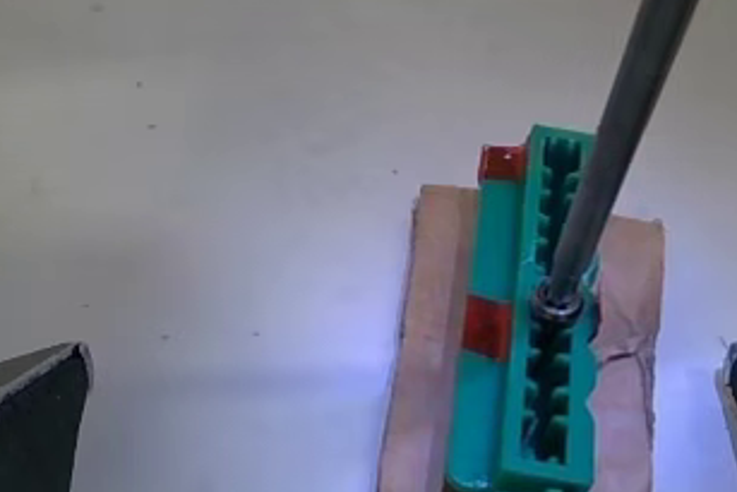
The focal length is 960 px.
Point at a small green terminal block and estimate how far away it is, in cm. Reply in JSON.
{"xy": [522, 426], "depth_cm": 8.7}
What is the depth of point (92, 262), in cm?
11.3
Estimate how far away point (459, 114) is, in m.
0.126
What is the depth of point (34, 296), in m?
0.110
